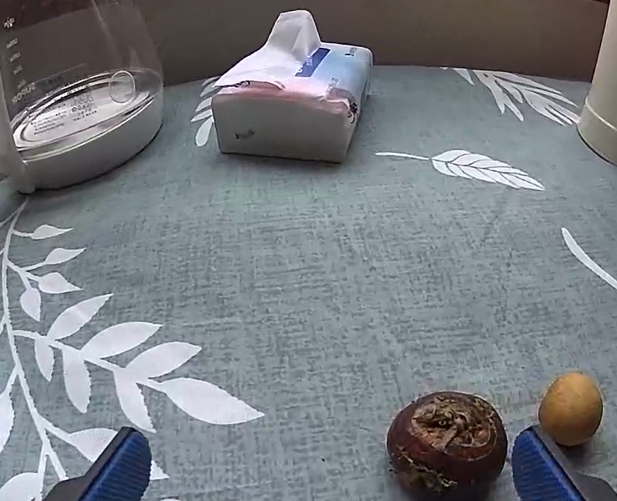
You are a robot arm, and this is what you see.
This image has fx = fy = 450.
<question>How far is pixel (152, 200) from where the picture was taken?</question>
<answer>Close to 10.7 inches.</answer>
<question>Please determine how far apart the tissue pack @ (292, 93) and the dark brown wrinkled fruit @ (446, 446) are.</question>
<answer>Around 8.9 inches.</answer>
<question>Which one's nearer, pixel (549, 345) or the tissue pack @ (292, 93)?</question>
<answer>The closer one is pixel (549, 345).</answer>
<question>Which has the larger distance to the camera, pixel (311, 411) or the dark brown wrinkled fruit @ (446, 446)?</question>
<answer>It would be pixel (311, 411).</answer>
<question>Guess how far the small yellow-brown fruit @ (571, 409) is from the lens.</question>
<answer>Its depth is about 5.3 inches.</answer>
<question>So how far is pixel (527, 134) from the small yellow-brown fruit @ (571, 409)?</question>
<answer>My estimate is 10.5 inches.</answer>
